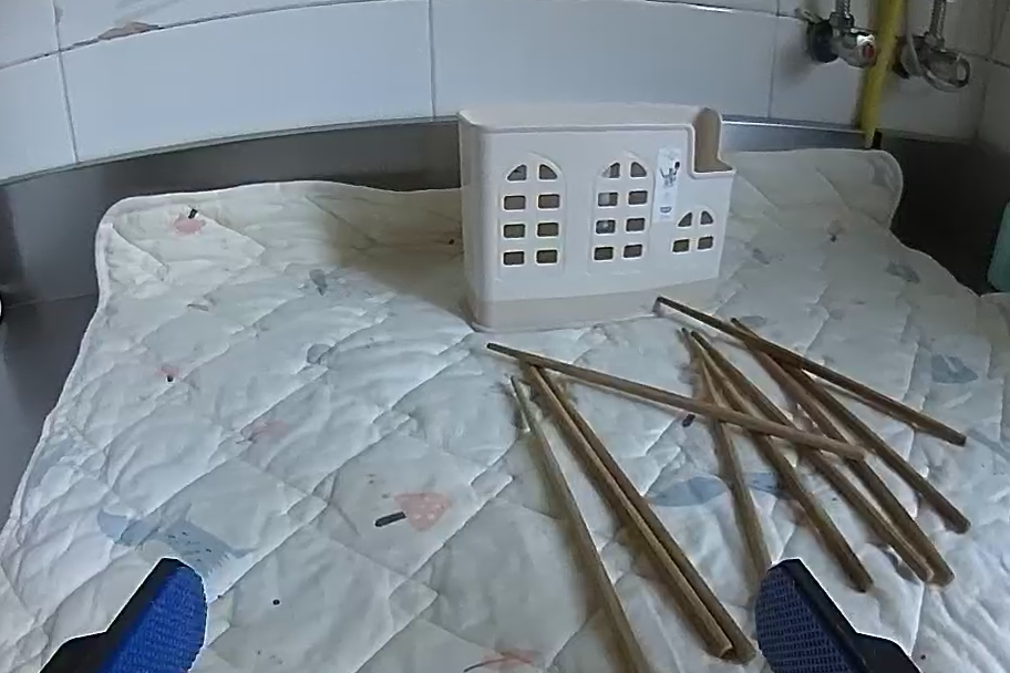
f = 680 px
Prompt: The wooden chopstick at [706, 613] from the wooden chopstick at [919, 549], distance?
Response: 126 mm

